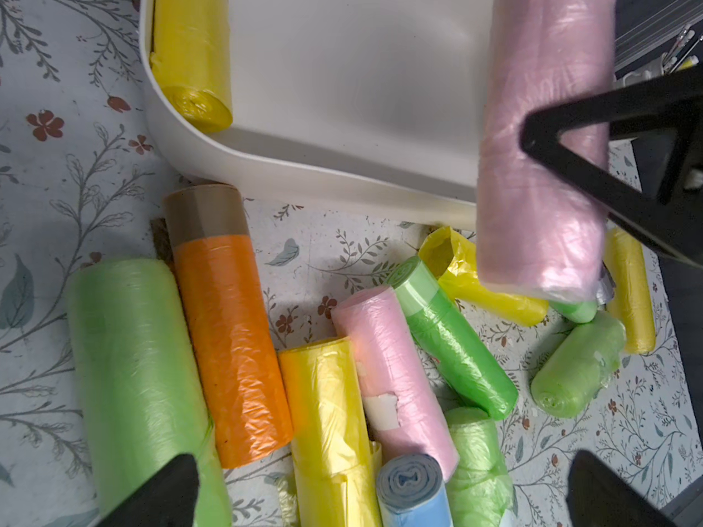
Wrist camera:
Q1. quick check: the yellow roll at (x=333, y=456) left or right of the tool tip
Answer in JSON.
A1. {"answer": "left"}

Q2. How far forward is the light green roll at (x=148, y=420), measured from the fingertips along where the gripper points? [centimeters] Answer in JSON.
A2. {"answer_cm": 6.0}

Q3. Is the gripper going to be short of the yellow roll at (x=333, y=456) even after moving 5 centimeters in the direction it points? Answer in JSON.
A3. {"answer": true}

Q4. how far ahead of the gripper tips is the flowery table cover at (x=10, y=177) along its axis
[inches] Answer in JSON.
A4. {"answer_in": 5.2}

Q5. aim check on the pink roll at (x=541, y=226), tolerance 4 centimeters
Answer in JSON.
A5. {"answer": false}

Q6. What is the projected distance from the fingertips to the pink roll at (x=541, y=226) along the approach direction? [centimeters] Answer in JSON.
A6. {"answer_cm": 8.3}

